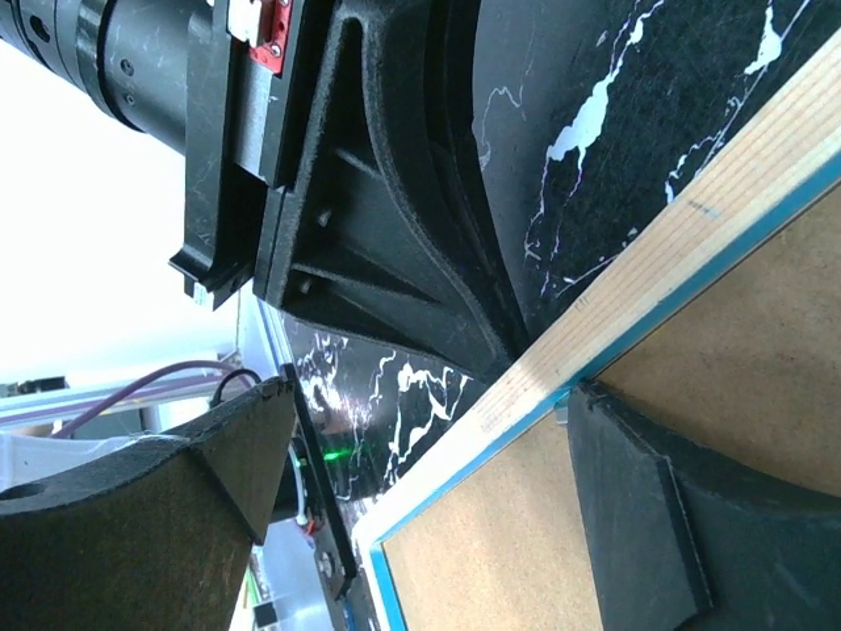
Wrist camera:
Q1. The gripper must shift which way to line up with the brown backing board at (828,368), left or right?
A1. right

